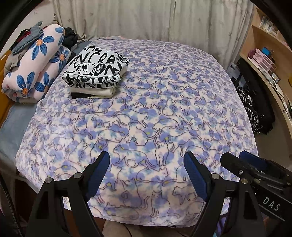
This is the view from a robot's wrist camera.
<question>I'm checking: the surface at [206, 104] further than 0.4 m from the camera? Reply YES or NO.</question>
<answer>YES</answer>
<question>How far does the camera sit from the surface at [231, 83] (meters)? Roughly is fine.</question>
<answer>0.72 m</answer>
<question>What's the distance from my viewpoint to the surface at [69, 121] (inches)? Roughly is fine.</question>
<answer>18 in</answer>
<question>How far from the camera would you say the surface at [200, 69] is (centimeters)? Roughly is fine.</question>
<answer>76 cm</answer>
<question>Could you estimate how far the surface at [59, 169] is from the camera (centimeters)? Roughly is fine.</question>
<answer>33 cm</answer>
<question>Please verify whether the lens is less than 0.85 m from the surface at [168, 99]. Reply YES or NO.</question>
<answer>YES</answer>
